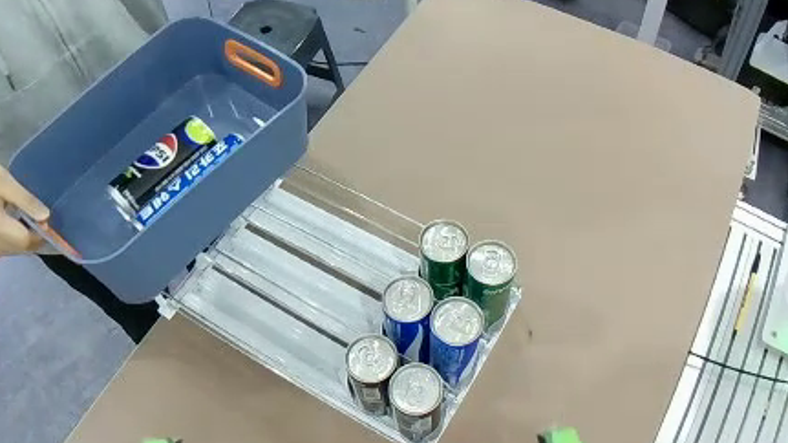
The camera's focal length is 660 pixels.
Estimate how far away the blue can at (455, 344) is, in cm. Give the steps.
Real size ~ 4.6 cm
Endpoints: (430, 344), (478, 344)
Size in the image = 478 - 430 = 48 px
Distance from the camera = focal length * real size / size in the image = 660 * 4.6 / 48 = 63.2 cm
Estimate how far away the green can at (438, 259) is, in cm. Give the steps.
Real size ~ 4.5 cm
Endpoints: (421, 257), (465, 263)
Size in the image = sqrt((465 - 421)**2 + (263 - 257)**2) = 44 px
Distance from the camera = focal length * real size / size in the image = 660 * 4.5 / 44 = 67.5 cm
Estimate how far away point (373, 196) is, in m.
0.876
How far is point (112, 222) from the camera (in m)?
0.675
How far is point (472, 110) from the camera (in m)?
0.944
